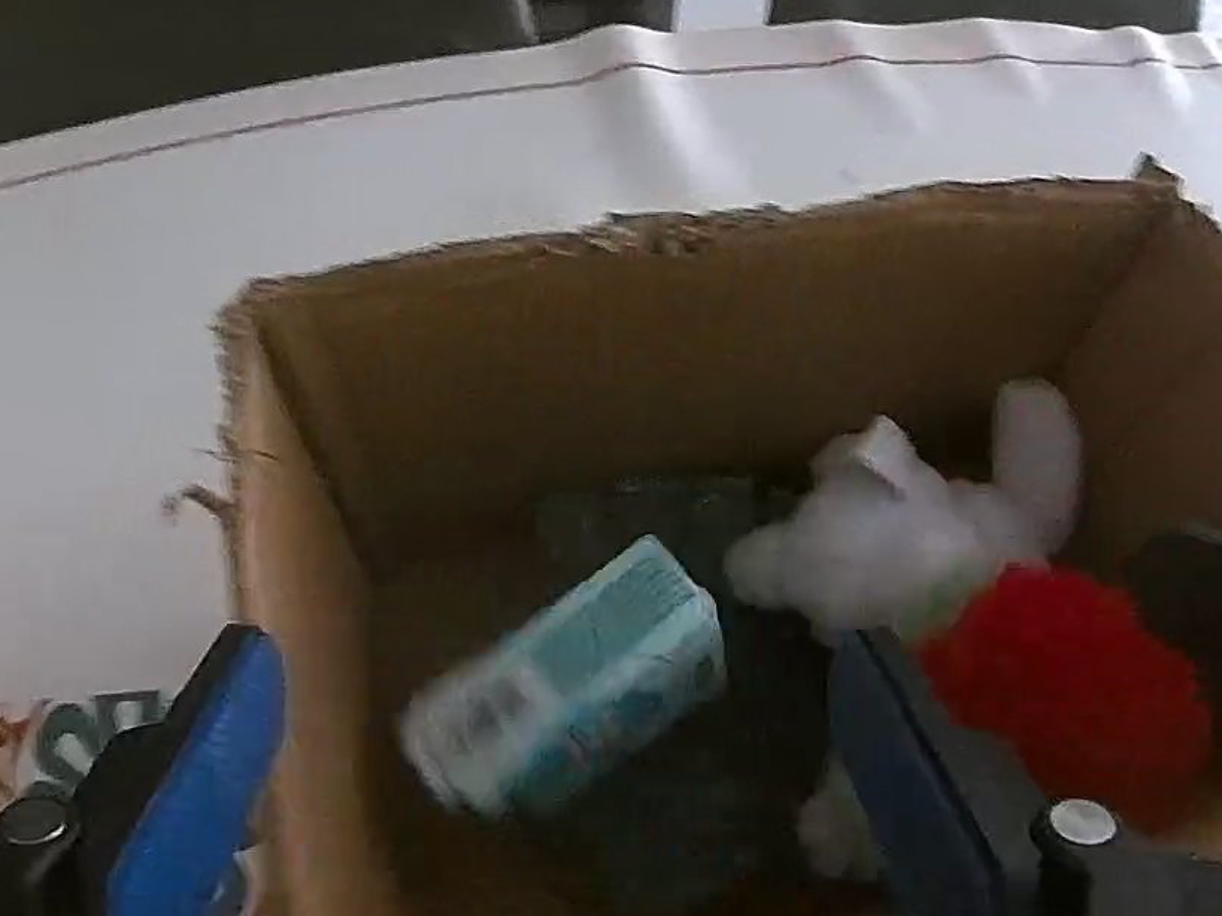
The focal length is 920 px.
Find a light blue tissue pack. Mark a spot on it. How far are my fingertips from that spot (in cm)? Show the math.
Where the fingertips would meet: pixel (554, 642), depth ≈ 13.1 cm
Light blue tissue pack: pixel (567, 695), depth ≈ 18.8 cm
Forward = object depth − fingertip depth = 18.8 − 13.1 = 5.7 cm
Right of the fingertips ≈ 0.3 cm
Down from the fingertips ≈ 2.7 cm
Total distance = √(forward² + right² + down²) = √(5.7² + 0.3² + 2.7²) = 6.3 cm
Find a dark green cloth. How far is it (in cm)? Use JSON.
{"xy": [672, 821], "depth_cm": 23.4}
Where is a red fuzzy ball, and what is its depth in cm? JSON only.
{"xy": [1076, 703], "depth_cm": 16.0}
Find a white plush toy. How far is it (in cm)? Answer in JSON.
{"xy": [925, 530], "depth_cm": 21.6}
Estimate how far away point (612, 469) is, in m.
0.256
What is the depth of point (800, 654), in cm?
25.0
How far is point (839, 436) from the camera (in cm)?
26.5
